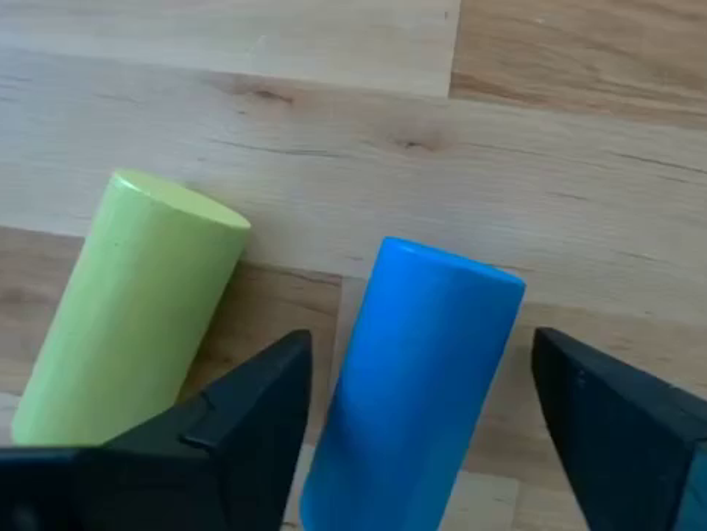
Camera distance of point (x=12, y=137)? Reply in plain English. The camera is 0.125 m from point (x=12, y=137).
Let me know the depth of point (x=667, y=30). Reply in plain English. About 0.100 m.
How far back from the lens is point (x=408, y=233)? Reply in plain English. About 0.113 m from the camera.
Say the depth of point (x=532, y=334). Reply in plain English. Point (x=532, y=334) sits about 0.111 m away.
